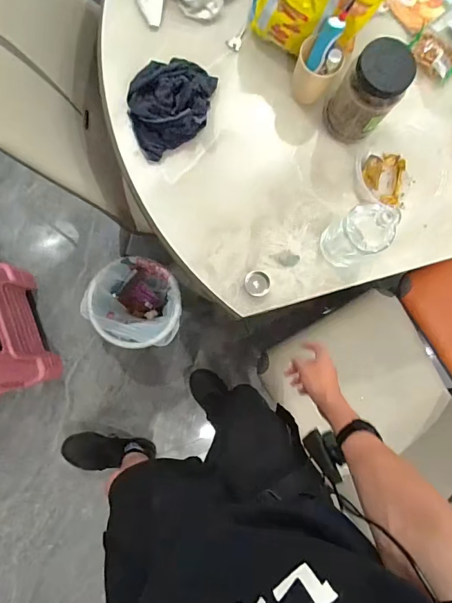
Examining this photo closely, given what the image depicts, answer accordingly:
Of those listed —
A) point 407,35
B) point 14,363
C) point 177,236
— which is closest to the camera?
point 177,236

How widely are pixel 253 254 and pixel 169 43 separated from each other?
432 mm

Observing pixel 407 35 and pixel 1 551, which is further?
pixel 1 551

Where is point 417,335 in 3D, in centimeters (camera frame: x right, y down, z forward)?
(51.3, 9.0, 107.2)

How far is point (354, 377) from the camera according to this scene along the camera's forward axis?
3.596 ft

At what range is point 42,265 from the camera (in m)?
1.449

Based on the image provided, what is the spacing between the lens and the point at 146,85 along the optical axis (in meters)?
0.716

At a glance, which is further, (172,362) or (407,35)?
(172,362)

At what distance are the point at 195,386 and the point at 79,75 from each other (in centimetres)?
100.1

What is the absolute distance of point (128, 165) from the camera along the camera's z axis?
0.717m

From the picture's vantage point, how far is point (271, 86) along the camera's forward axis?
0.769 m

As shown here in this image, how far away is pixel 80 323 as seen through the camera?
4.716 ft

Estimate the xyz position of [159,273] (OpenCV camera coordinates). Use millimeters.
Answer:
(-201, -85, 1219)

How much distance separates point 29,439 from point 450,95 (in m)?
1.541

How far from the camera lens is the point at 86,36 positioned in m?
0.818

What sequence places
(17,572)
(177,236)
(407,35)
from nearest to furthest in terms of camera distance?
(177,236) → (407,35) → (17,572)

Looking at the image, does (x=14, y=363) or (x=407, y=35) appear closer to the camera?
(x=407, y=35)

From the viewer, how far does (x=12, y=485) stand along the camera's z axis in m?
1.358

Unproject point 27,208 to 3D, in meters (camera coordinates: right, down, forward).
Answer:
(-0.726, -0.341, 1.464)

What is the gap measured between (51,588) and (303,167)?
4.991 ft

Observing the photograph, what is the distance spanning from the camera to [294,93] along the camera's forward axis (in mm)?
758

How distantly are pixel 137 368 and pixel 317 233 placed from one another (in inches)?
35.77

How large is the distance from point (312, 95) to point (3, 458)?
1434 mm
